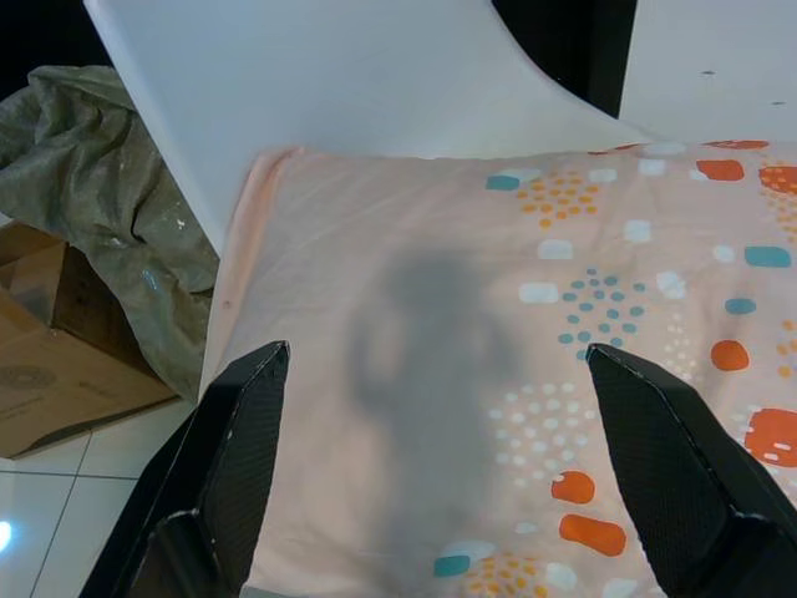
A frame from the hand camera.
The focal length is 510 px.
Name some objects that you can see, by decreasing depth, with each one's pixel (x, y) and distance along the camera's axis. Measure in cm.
- cardboard box: [71, 360], 83.4 cm
- green plastic sack: [79, 165], 56.2 cm

